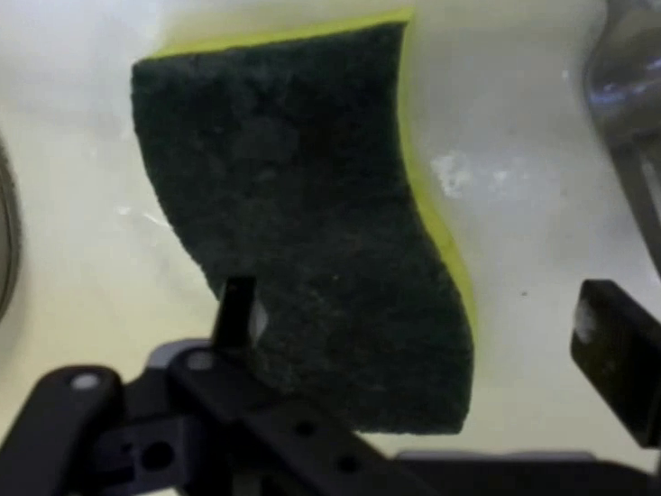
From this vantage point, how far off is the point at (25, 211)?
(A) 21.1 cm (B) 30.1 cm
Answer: A
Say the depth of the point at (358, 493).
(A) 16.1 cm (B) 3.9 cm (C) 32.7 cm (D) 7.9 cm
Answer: D
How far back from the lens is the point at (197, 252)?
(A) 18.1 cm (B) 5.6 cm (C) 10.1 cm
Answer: A
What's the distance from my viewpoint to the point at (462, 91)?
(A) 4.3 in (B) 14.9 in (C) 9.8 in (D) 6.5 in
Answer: D
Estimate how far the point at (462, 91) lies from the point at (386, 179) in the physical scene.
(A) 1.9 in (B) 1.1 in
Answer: B
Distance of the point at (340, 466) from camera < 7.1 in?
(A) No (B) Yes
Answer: B
